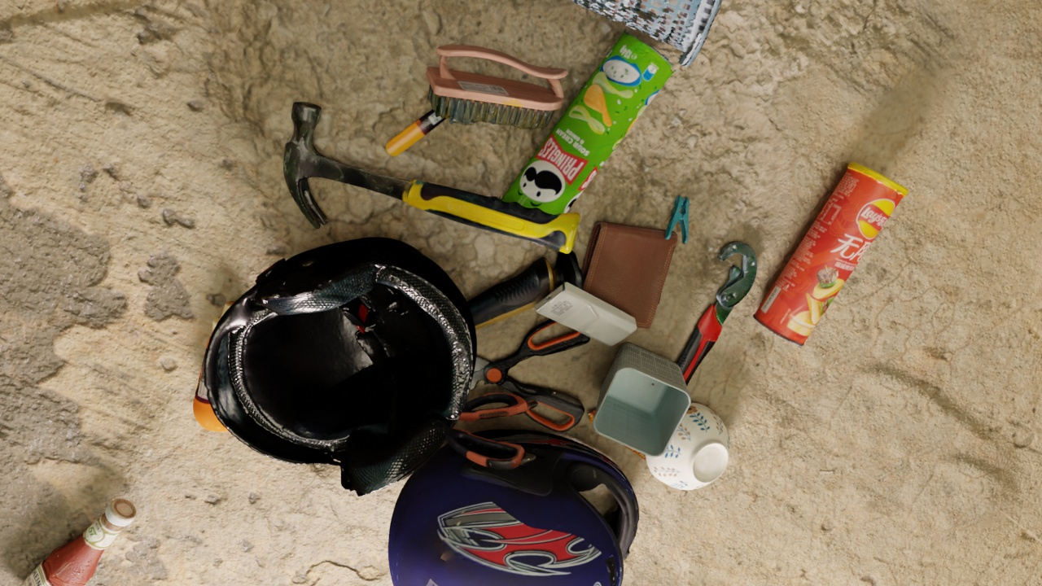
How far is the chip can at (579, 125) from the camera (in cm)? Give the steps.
Edges: (653, 47), (532, 208)
Physical span parallel to the image plane ≈ 21.6 cm
Apparent span = √((653 - 532)² + (208 - 47)²) = 201 px
Focal length ≈ 750 px
Distance from the camera = focal length × physical span / apparent span = 750 × 21.6 / 201 = 80.6 cm
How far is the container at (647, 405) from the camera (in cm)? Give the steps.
Edges: (661, 356), (622, 445)
Physical span parallel to the image plane ≈ 11.6 cm
Apparent span = √((661 - 622)² + (445 - 356)²) = 97 px
Distance from the camera = focal length × physical span / apparent span = 750 × 11.6 / 97 = 89.7 cm
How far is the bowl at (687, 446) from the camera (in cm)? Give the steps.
Edges: (719, 416), (661, 482)
Physical span parallel to the image plane ≈ 11.1 cm
Apparent span = √((719 - 661)² + (482 - 416)²) = 88 px
Distance from the camera = focal length × physical span / apparent span = 750 × 11.1 / 88 = 94.6 cm
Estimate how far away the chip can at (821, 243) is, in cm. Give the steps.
Edges: (880, 175), (777, 335)
Physical span parallel to the image plane ≈ 22.4 cm
Apparent span = √((880 - 777)² + (335 - 175)²) = 190 px
Distance from the camera = focal length × physical span / apparent span = 750 × 22.4 / 190 = 88.4 cm
